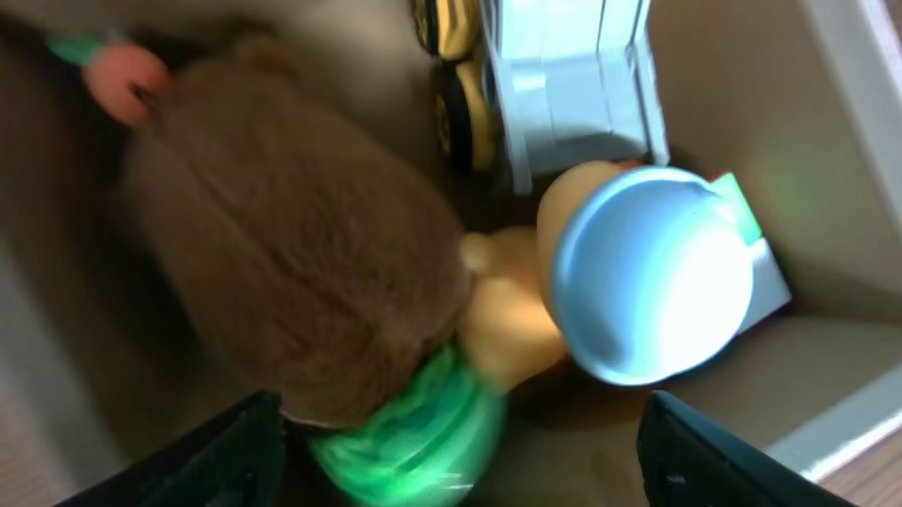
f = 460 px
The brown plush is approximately 0.063 m in width.
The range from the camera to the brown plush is 0.107 m.
